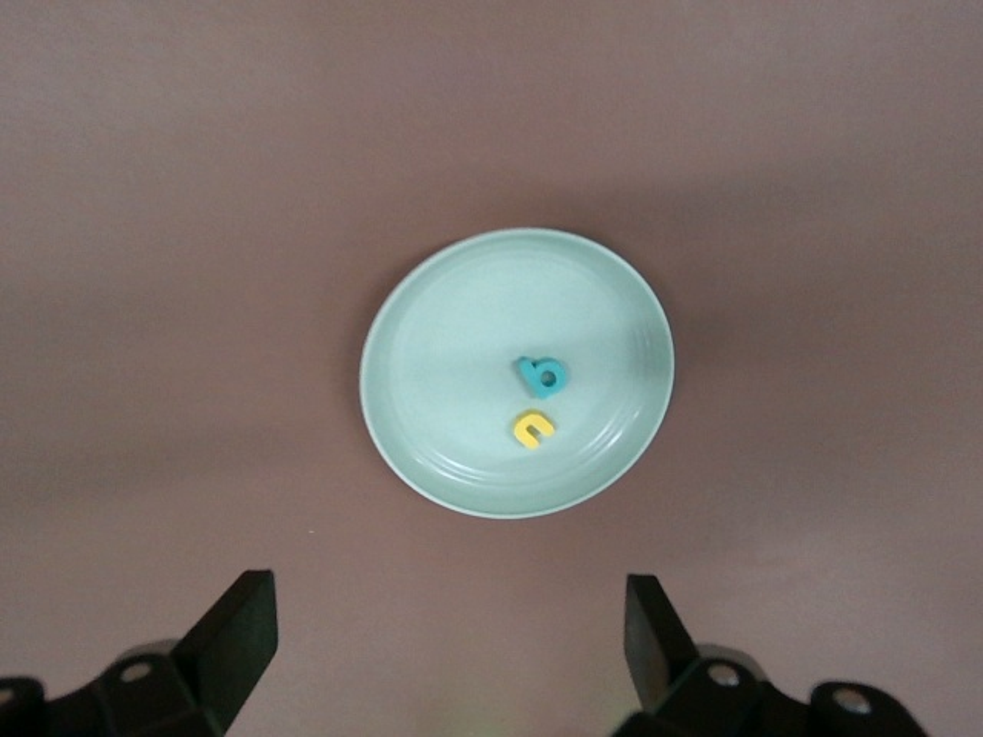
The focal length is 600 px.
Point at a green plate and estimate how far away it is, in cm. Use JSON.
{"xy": [503, 298], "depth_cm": 37.0}
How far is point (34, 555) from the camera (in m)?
0.410
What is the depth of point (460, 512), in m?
0.436
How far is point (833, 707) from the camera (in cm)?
9.5
